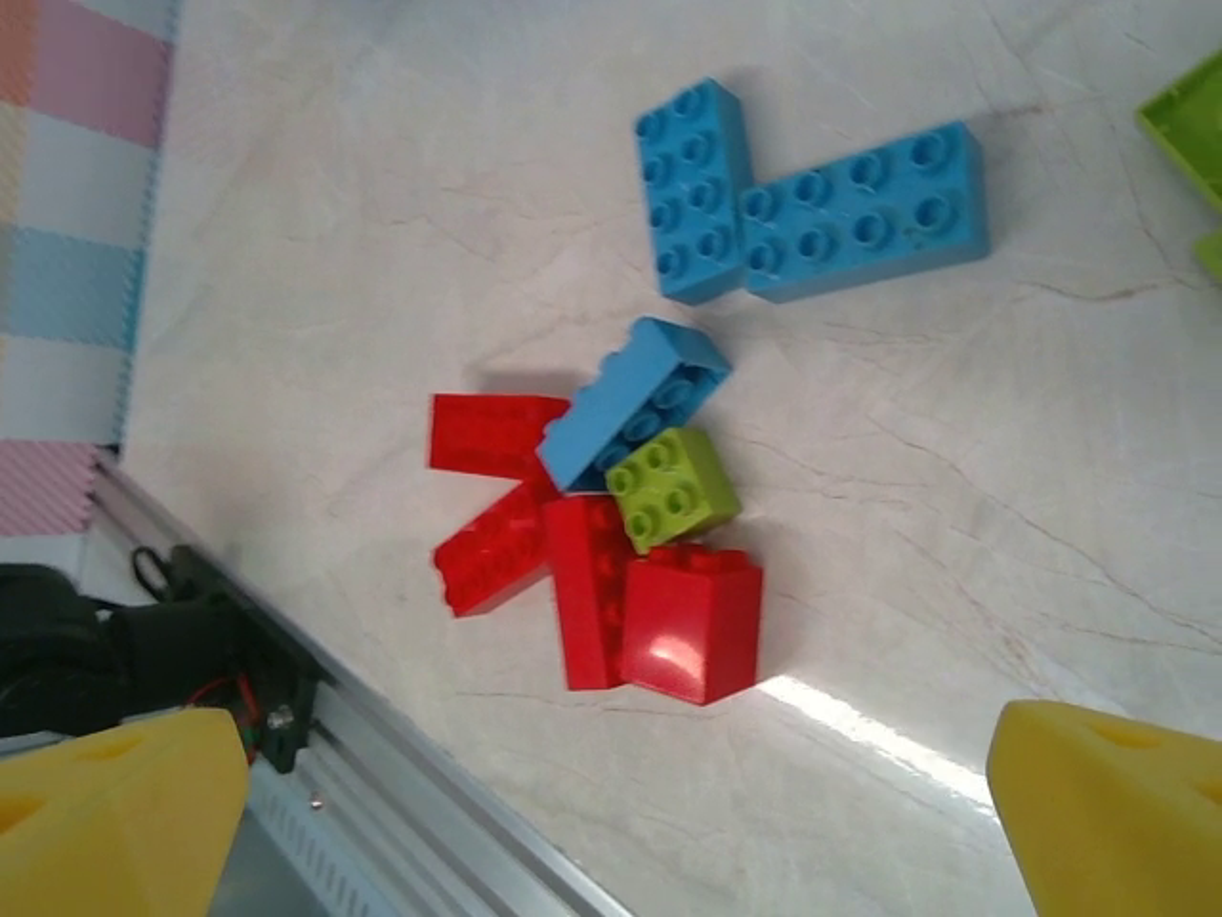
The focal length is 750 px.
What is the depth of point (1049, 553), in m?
0.19
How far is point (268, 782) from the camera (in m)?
0.44
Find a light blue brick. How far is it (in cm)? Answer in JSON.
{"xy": [898, 209], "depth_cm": 19.6}
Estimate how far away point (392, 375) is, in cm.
37.3
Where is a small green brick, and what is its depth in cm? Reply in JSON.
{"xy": [673, 491], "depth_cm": 23.5}
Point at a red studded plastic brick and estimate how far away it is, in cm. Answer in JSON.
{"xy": [694, 597], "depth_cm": 21.9}
